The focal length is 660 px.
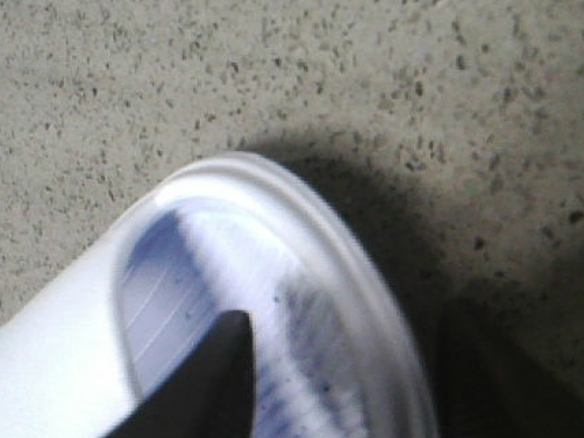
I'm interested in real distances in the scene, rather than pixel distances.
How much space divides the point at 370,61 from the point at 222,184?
0.137 feet

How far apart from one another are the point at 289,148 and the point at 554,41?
2.66 inches

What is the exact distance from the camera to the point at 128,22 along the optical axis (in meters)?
0.207

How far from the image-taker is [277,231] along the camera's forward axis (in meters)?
0.124

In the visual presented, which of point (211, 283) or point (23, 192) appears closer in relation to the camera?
point (211, 283)

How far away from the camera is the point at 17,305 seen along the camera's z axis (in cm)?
25.6

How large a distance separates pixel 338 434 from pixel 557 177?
0.060 metres

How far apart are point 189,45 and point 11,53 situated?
10.8cm

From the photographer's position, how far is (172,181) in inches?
5.97

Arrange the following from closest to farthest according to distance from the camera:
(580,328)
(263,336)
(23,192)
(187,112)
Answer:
(580,328), (263,336), (187,112), (23,192)

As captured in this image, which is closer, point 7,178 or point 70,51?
point 70,51

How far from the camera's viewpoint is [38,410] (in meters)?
0.145

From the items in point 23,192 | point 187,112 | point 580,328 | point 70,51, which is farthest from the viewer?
point 23,192

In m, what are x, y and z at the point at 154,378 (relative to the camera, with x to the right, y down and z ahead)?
(-0.027, 0.031, 0.137)

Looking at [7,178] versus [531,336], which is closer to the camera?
[531,336]

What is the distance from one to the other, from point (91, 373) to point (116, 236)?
30mm

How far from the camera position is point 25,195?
0.826 feet

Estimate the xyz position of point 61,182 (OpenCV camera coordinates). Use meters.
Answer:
(-0.077, -0.013, 0.233)

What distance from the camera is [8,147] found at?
0.261m

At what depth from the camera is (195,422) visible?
81 mm

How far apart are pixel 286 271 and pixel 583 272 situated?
54mm

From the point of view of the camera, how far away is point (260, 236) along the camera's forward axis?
133 millimetres

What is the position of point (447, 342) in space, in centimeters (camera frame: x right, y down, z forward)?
(2.5, 1.9, 10.6)
